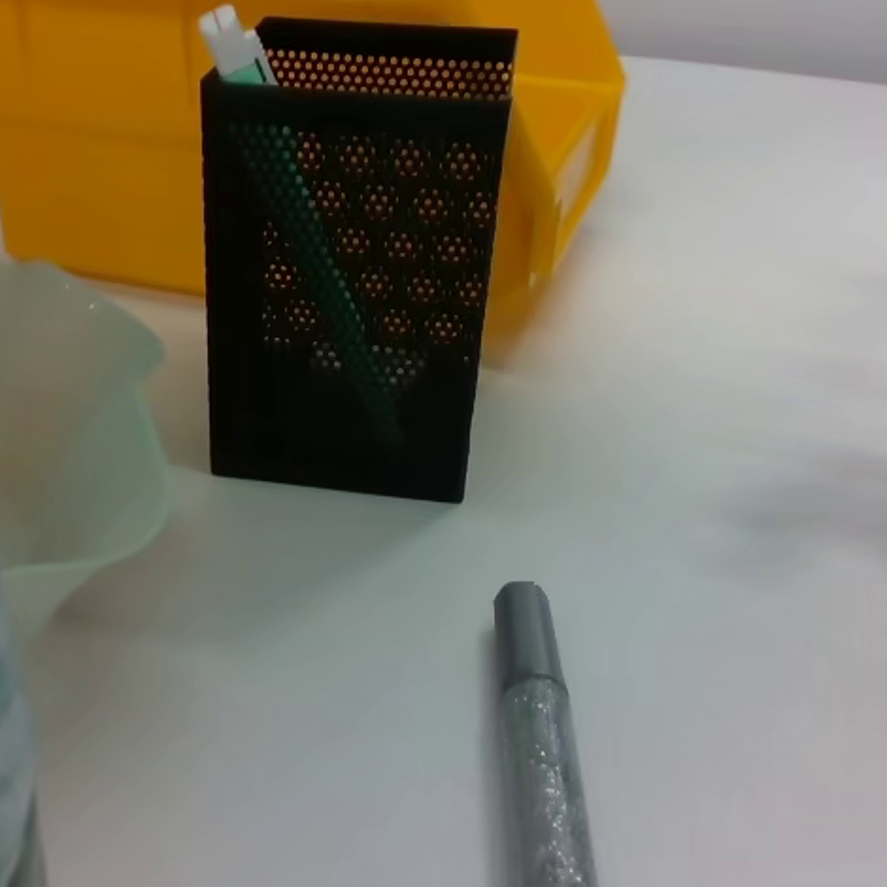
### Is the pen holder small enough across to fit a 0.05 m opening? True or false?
False.

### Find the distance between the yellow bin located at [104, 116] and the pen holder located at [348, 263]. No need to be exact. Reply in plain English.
I'd say 0.15 m.

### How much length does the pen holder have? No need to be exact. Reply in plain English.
Approximately 0.13 m.

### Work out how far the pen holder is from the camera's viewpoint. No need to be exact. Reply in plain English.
Estimated at 0.28 m.

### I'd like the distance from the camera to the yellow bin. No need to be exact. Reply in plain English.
Around 0.40 m.

